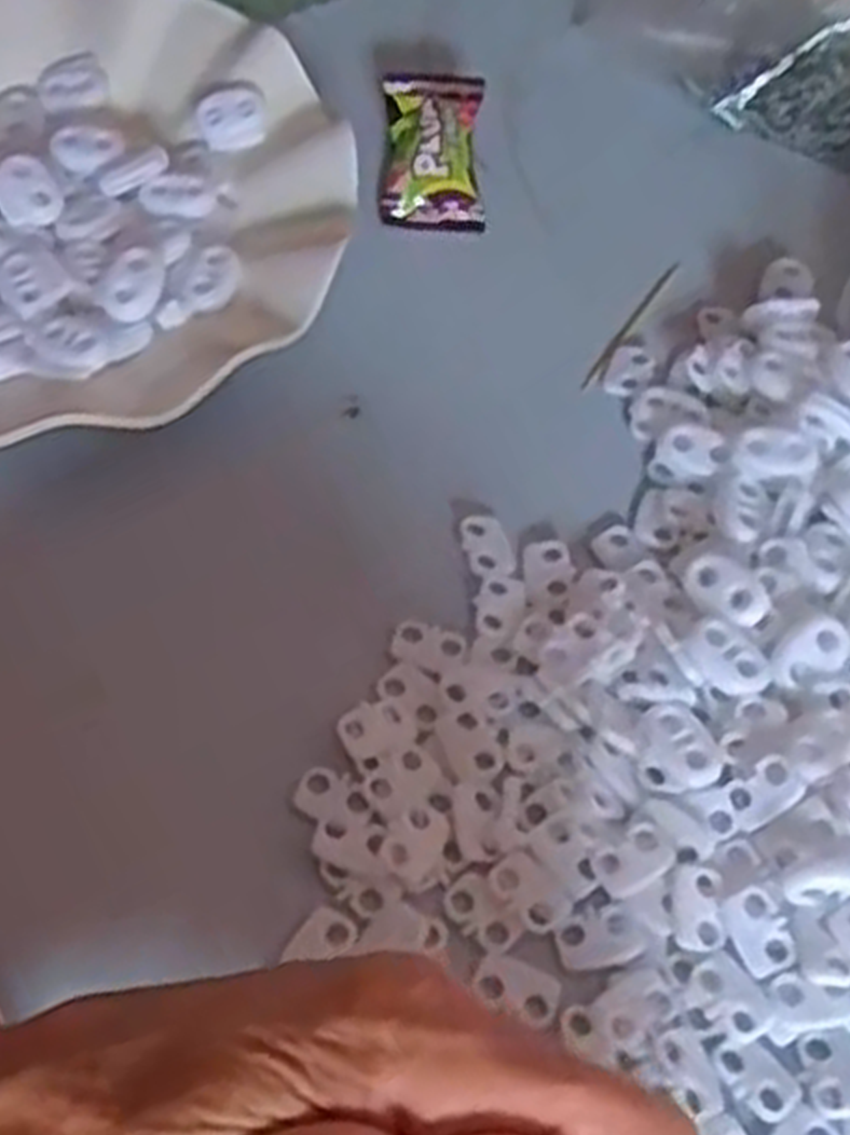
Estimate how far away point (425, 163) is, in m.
0.428
